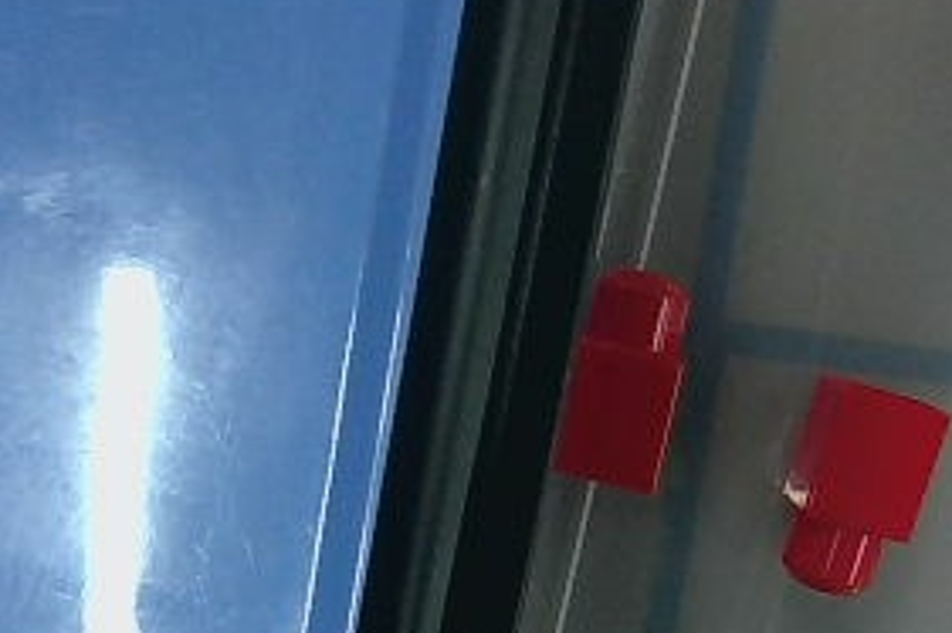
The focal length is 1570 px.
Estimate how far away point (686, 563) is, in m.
0.47
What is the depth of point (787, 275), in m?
0.45
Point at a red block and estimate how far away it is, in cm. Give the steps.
Position in the image: (865, 462)
Edge pixels: (821, 591), (888, 392)
Size in pixels = √((888 - 821)² + (591 - 392)²) = 210 px
Physical size ≈ 5.8 cm
Distance = focal length · physical size / size in pixels = 1570 · 5.8 / 210 = 43.4 cm
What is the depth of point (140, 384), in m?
0.45
